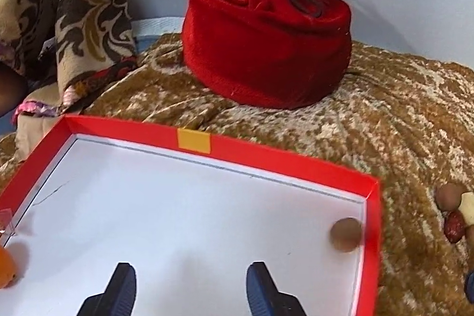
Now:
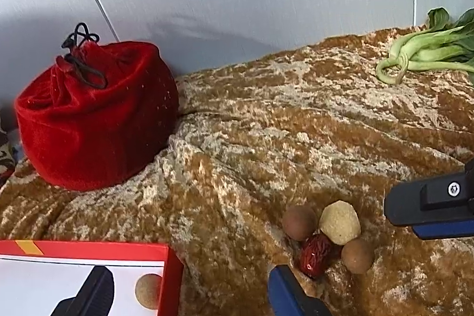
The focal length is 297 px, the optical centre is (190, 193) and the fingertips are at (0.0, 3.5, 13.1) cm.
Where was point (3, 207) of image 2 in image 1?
[132, 91]
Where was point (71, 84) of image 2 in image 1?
out of view
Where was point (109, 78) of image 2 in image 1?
[322, 11]
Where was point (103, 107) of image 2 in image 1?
[313, 33]
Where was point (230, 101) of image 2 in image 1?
[393, 80]
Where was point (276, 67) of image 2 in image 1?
[418, 68]
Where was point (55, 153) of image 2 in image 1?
[246, 53]
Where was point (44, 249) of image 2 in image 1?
[215, 147]
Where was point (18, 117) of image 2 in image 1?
[194, 3]
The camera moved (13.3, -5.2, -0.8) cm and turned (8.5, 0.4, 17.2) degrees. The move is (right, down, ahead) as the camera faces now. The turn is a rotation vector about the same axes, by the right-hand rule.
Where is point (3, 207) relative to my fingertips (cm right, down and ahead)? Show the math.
In image 1: (132, 91)
Lens distortion: too large to triangulate
Depth ~ 28.3 cm
Right of the camera ~ -21.0 cm
Down from the camera ~ 1.6 cm
From the fingertips = (right, down, depth) - fingertips = (-21.0, 1.6, 28.3) - (0.0, 3.5, 13.1) = (-21.0, -1.9, 15.2) cm
Would closing now pinch that exact spot? no
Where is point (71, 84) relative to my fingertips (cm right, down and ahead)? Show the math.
In image 1: out of view, so can't triangulate
Depth ~ 23.8 cm
Right of the camera ~ -10.8 cm
Down from the camera ~ -9.8 cm
From the fingertips = (right, down, depth) - fingertips = (-10.8, -9.8, 23.8) - (0.0, 3.5, 13.1) = (-10.8, -13.3, 10.7) cm
Would closing now pinch that exact spot? no
